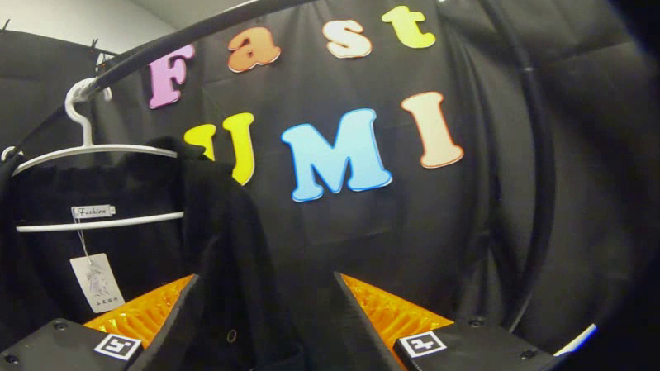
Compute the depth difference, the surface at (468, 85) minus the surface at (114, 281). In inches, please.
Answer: 25.8
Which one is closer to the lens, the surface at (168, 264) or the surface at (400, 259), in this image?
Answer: surface at (168, 264)
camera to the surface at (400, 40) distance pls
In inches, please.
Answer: 37.0
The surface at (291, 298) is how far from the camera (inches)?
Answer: 34.9
